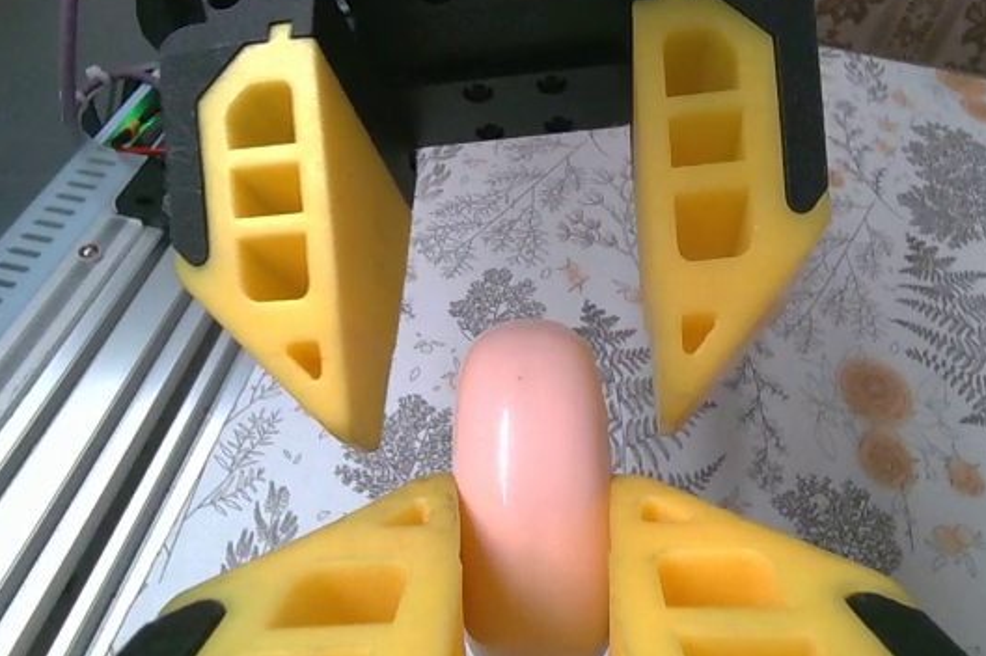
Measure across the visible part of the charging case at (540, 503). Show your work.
Physical size ~ 1.7 cm
Edge pixels: (461, 503), (608, 503)
Apparent size = 608 - 461 = 147 px
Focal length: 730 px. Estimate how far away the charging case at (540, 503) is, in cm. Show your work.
Distance from the camera = focal length * physical size / apparent size = 730 * 1.7 / 147 = 8.4 cm
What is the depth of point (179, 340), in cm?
37.0
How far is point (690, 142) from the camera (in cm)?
10.8
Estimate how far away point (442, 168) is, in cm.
47.5
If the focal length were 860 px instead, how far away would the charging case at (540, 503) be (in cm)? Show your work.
Distance from the camera = focal length * physical size / apparent size = 860 * 1.7 / 147 = 9.9 cm
